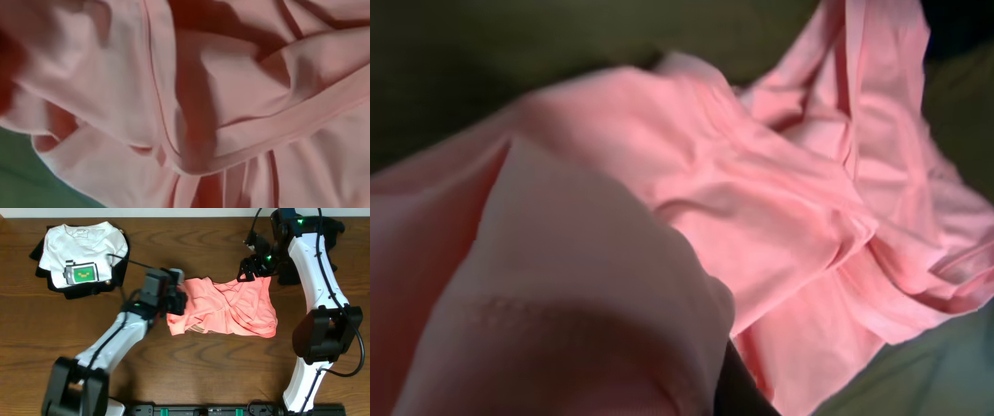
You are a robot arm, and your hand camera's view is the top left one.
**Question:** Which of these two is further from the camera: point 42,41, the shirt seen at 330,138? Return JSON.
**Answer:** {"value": "point 42,41"}

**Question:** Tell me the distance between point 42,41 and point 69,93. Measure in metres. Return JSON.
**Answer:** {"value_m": 0.035}

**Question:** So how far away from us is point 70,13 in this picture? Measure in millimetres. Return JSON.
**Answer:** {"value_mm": 244}

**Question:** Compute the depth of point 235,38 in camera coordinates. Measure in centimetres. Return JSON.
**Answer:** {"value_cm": 22.1}

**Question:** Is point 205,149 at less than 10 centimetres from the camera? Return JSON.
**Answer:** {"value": false}

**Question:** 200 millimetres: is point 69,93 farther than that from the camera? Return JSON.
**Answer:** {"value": true}

